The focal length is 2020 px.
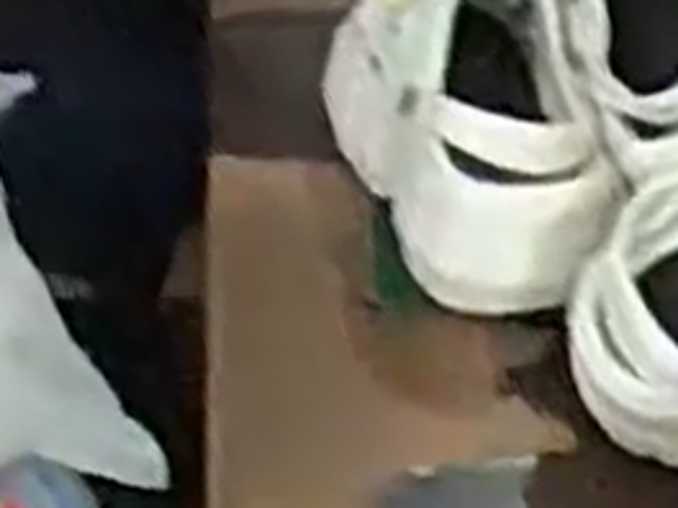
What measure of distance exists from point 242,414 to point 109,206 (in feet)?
1.065

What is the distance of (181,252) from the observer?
1286mm

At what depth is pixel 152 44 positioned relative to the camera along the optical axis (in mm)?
1155

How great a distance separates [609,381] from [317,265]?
0.634ft

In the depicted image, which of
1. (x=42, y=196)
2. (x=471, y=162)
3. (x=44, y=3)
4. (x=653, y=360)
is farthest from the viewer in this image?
(x=42, y=196)

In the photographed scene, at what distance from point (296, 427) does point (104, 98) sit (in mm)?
325

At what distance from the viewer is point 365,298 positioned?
96.4cm

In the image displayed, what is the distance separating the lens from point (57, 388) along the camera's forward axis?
83.9 cm

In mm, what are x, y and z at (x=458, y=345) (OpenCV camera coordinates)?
(55, 42, 931)

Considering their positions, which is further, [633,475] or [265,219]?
[265,219]

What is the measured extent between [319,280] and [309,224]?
0.030 metres

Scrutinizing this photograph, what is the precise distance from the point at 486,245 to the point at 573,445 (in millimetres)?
104

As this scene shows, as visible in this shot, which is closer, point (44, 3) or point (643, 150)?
point (643, 150)

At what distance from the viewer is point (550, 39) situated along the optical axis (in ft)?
3.226

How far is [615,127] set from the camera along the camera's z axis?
2.963ft

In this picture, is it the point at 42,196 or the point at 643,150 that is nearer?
the point at 643,150

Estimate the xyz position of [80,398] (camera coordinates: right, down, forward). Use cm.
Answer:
(-10.8, 6.1, 84.0)

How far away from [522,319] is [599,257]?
0.228ft

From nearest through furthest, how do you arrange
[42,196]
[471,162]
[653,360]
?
[653,360] < [471,162] < [42,196]

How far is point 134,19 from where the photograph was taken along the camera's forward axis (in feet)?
3.752

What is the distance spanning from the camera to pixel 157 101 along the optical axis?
3.900ft

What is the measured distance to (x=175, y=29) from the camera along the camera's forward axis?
44.43 inches

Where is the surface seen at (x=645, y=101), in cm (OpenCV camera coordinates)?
(13.3, -6.6, 87.8)
